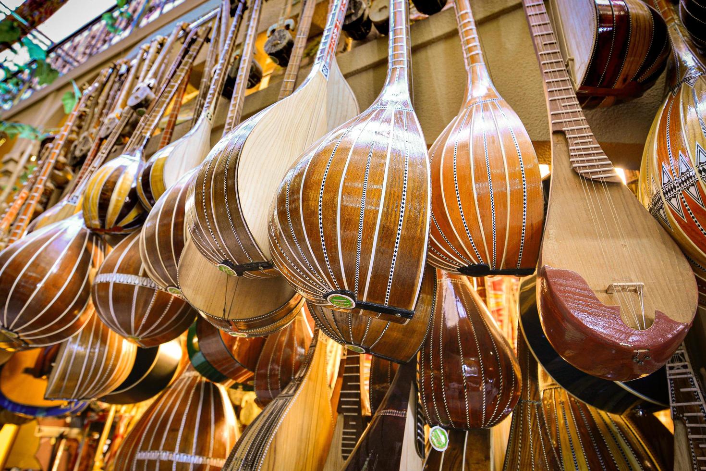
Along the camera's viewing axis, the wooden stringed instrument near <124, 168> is 149 cm out.
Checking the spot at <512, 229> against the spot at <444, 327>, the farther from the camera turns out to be the spot at <444, 327>.
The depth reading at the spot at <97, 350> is 161 cm.
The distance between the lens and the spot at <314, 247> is 71 cm.
